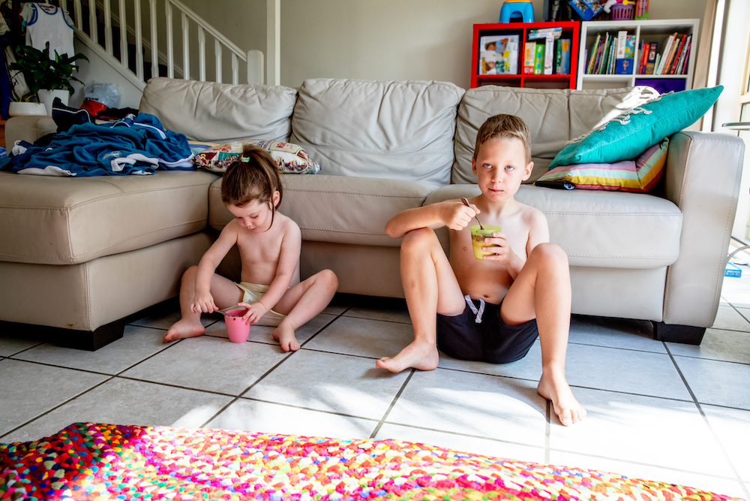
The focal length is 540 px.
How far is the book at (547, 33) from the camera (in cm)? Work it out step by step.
Edges: (528, 34), (561, 32)
Physical size ≈ 25.1 cm
Size in the image = √((561 - 528)² + (34 - 32)²) = 33 px
Distance from the camera = focal length · physical size / size in the image = 540 · 25.1 / 33 = 410.7 cm
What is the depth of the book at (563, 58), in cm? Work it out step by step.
Edges: (563, 38), (561, 74)
Physical size ≈ 27.2 cm
Size in the image = √((563 - 561)² + (74 - 38)²) = 36 px
Distance from the camera = focal length · physical size / size in the image = 540 · 27.2 / 36 = 408.0 cm
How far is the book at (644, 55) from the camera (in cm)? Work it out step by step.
Edges: (646, 42), (642, 74)
Physical size ≈ 23.6 cm
Size in the image = √((646 - 642)² + (74 - 42)²) = 32 px
Distance from the camera = focal length · physical size / size in the image = 540 · 23.6 / 32 = 398.2 cm
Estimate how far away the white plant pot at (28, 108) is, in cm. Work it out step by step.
Edges: (8, 108), (45, 108)
Physical size ≈ 24.9 cm
Size in the image = 45 - 8 = 37 px
Distance from the camera = focal length · physical size / size in the image = 540 · 24.9 / 37 = 363.4 cm
